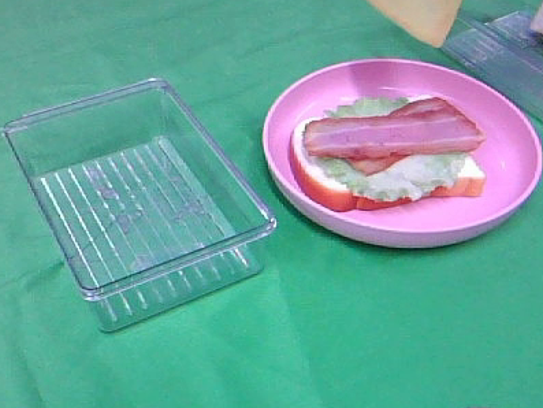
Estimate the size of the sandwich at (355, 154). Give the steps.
Actual span ≈ 14.2 cm
Edges: (290, 160), (478, 145)
Apparent span = √((478 − 290)² + (160 − 145)²) = 189 px
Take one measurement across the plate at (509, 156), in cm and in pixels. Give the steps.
Actual span ≈ 20.7 cm
Edges: (264, 153), (540, 153)
Apparent span = 540 − 264 = 276 px
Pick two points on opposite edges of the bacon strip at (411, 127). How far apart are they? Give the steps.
Actual span ≈ 13.2 cm
Edges: (304, 136), (474, 122)
Apparent span = √((474 − 304)² + (136 − 122)²) = 171 px
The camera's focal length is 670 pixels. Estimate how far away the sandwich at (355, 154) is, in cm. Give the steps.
Distance from the camera = focal length × actual span / apparent span = 670 × 14.2 / 189 = 50.3 cm
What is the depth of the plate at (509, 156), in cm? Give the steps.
Distance from the camera = focal length × actual span / apparent span = 670 × 20.7 / 276 = 50.2 cm
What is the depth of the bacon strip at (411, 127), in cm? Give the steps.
Distance from the camera = focal length × actual span / apparent span = 670 × 13.2 / 171 = 51.7 cm
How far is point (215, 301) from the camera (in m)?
0.455
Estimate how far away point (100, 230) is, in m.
0.499
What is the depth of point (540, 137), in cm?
57.0
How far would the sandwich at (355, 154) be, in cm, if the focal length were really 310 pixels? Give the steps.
Distance from the camera = focal length × actual span / apparent span = 310 × 14.2 / 189 = 23.3 cm
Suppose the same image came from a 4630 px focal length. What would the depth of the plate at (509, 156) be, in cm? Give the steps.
Distance from the camera = focal length × actual span / apparent span = 4630 × 20.7 / 276 = 347.2 cm
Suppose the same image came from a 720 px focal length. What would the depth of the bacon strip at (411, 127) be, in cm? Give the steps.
Distance from the camera = focal length × actual span / apparent span = 720 × 13.2 / 171 = 55.6 cm
